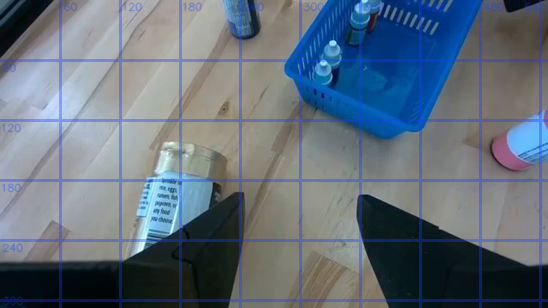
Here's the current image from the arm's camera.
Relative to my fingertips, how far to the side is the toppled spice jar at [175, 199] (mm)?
left 79
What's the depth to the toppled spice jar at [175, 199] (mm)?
190
